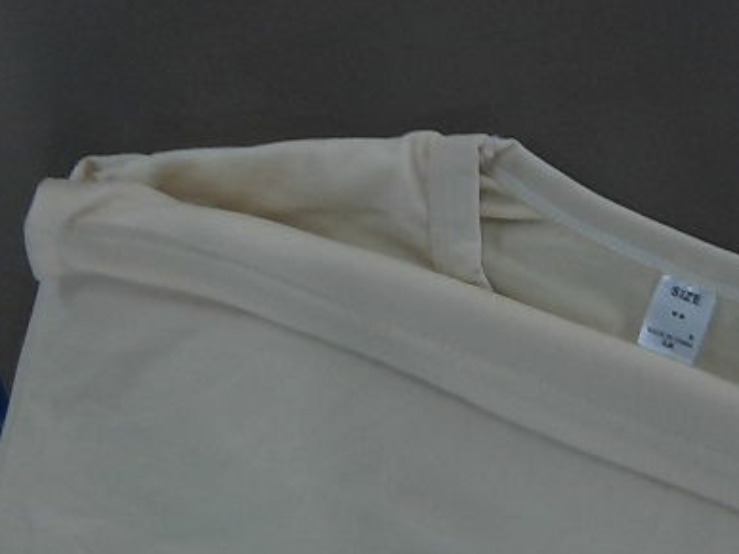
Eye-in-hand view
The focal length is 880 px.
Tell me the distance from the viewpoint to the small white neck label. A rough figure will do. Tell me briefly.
Maybe 31 cm.
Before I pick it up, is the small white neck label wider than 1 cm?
Yep
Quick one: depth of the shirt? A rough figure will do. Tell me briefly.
33 cm, roughly.
